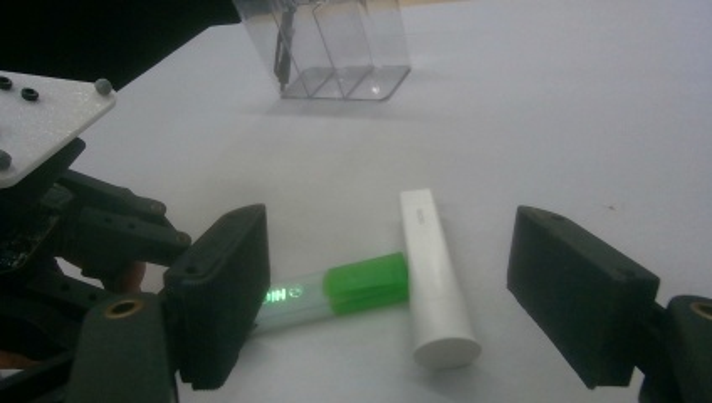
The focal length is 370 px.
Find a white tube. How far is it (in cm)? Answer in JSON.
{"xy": [449, 348], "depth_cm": 14.0}
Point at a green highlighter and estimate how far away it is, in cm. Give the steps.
Pixel: (361, 286)
Edges: (325, 273), (335, 315)
Span in the image = sqrt((335 - 325)**2 + (315 - 273)**2) = 43 px
Actual span ~ 2.1 cm
Depth = focal length * actual span / span in the image = 370 * 2.1 / 43 = 18.1 cm
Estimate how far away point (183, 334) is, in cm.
6.6
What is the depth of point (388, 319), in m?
0.17
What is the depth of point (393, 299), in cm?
17.6
